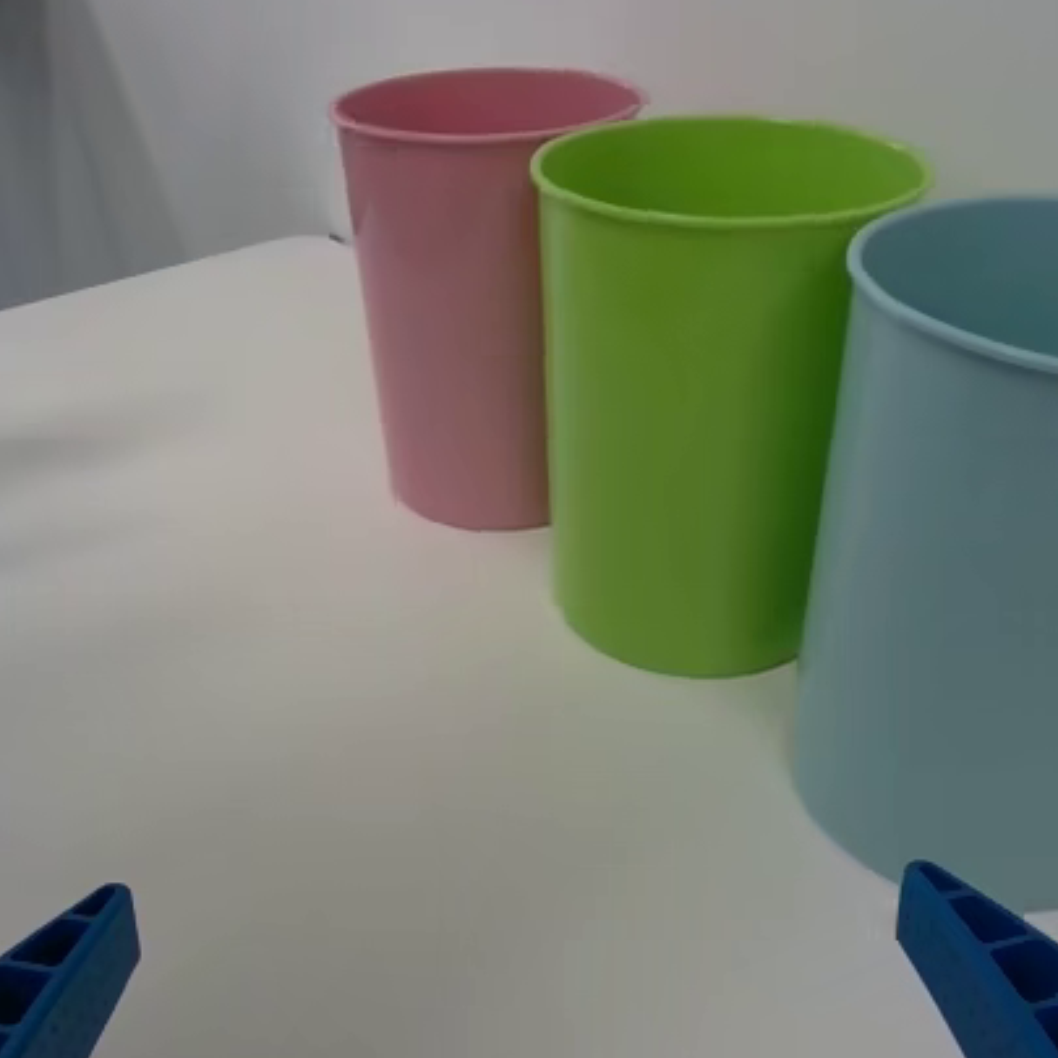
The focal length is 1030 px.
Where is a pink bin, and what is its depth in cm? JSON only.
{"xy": [474, 322], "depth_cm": 52.1}
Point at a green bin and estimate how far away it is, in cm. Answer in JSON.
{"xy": [709, 427], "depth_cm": 41.1}
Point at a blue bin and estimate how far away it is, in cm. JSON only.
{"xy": [996, 557], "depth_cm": 30.6}
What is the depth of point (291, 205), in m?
1.05
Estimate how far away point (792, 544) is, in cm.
45.0
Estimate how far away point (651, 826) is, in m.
0.42
